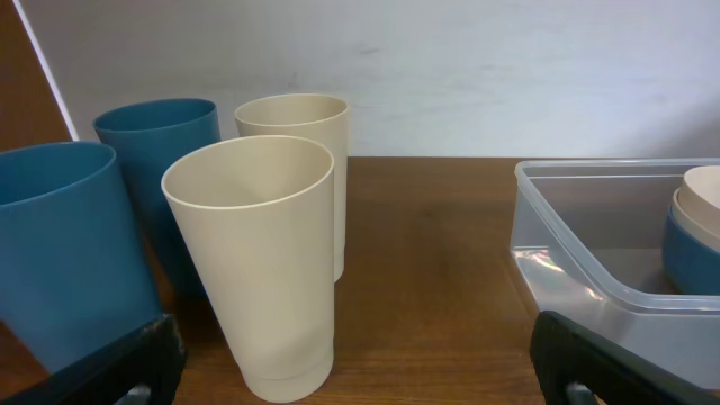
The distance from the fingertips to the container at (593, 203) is 0.366 meters.
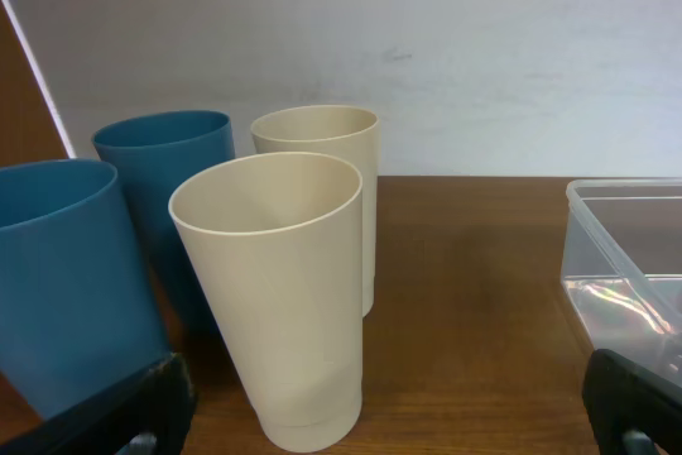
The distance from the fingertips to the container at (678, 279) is 0.410 meters.
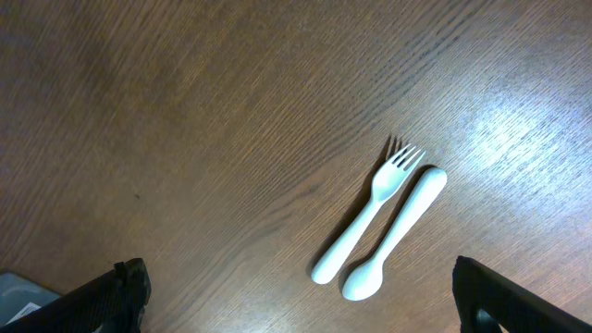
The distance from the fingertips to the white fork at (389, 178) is 0.181 meters.
